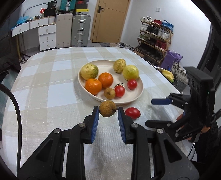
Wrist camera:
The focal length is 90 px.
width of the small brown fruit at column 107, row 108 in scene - 2.5 centimetres
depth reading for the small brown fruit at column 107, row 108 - 11.0 centimetres
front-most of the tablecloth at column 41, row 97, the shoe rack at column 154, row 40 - the tablecloth
